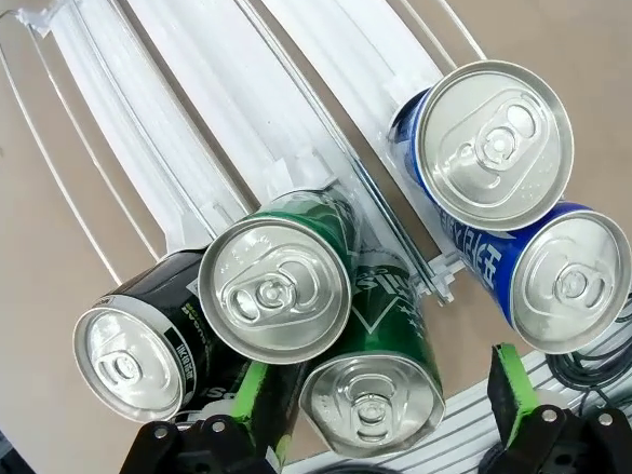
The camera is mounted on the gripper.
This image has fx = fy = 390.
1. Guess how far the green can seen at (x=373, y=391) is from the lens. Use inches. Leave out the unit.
5.1
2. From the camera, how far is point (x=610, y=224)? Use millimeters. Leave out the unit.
103
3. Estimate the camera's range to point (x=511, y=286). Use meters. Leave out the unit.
0.112
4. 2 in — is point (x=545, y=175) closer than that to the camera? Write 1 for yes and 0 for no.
0
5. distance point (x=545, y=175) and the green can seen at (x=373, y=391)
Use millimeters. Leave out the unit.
91
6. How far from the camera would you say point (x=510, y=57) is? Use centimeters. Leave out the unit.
22.0
